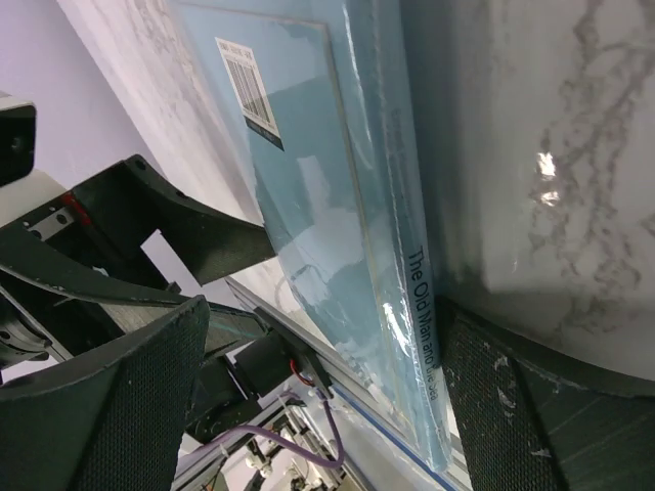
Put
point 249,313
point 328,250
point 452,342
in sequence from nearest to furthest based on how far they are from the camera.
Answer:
1. point 452,342
2. point 328,250
3. point 249,313

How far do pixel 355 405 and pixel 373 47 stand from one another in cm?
35.7

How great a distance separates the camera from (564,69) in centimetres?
6.6

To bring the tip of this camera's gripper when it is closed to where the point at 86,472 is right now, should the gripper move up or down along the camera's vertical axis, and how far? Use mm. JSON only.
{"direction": "down", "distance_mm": 20}

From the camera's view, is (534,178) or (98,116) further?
(98,116)

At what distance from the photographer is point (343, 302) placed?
173 mm

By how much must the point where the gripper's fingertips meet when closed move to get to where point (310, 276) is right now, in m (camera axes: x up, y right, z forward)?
(0.006, -0.005, 0.050)

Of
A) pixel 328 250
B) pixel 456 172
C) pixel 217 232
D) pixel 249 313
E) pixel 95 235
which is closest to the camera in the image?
pixel 456 172

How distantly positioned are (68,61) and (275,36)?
712 millimetres

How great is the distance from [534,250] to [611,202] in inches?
0.91

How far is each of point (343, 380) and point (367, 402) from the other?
0.115 ft

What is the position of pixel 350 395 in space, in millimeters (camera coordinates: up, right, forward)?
(-139, 23, 372)

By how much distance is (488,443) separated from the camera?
0.099m

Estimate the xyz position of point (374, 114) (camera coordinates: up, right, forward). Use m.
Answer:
(0.028, 0.010, 0.085)

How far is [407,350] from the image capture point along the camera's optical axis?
130 mm

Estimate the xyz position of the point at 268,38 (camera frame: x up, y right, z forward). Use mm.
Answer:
(57, -16, 109)

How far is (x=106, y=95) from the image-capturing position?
66.7 centimetres

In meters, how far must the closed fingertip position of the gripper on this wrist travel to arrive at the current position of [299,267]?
0.061

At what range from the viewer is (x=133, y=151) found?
0.689 meters

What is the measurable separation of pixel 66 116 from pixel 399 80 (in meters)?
0.735

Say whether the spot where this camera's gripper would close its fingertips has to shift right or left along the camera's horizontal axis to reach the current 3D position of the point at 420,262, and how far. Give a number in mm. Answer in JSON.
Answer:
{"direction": "right", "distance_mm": 27}

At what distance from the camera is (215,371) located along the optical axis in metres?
0.459

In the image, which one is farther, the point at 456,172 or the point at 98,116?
the point at 98,116

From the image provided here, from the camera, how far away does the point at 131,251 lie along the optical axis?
25.1cm

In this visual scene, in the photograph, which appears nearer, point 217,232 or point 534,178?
point 534,178

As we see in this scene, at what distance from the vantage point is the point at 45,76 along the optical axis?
62.8 centimetres

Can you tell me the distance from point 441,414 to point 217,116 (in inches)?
7.34
